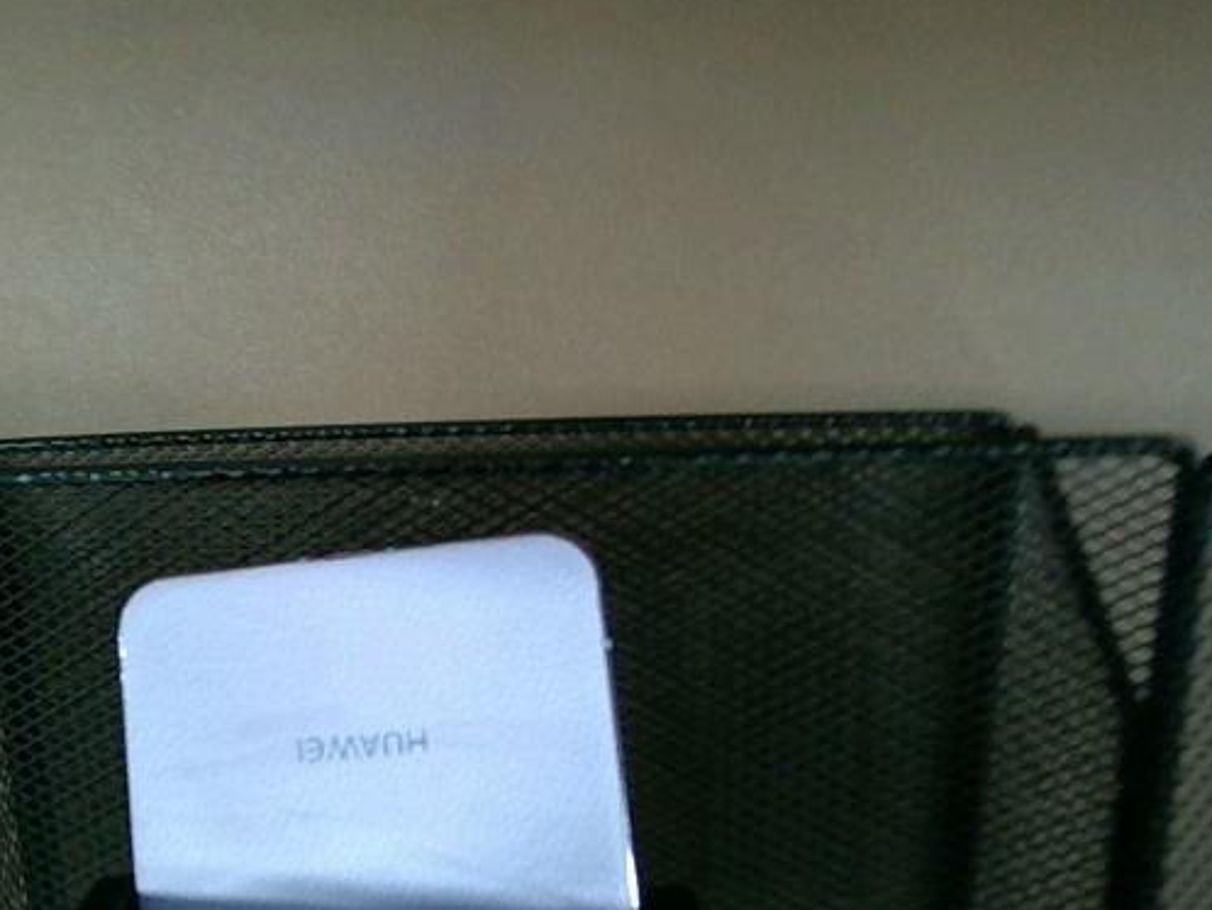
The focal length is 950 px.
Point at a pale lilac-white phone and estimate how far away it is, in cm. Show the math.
Pixel: (379, 813)
Edges: (136, 870), (631, 823)
Apparent span = sqrt((631 - 136)^2 + (870 - 823)^2) = 497 px
True span: about 8.1 cm
Distance = focal length * true span / apparent span = 950 * 8.1 / 497 = 15.5 cm
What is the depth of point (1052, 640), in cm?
19.5
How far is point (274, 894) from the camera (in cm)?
15.3
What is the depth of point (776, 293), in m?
0.21
